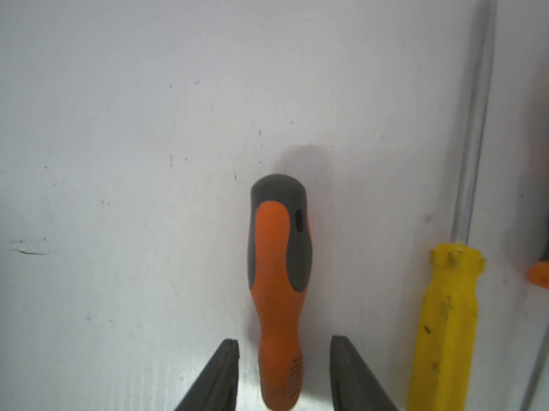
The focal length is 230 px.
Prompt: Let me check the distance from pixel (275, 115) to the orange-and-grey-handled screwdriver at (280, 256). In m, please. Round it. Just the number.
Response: 0.06

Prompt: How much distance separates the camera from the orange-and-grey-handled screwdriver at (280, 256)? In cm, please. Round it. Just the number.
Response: 8

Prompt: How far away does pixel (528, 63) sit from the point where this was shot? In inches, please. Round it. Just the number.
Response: 4

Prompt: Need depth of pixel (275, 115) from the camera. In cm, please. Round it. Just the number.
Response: 11

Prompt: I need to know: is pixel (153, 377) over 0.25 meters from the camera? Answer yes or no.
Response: No

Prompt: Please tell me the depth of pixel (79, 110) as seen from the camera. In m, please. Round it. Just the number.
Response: 0.13

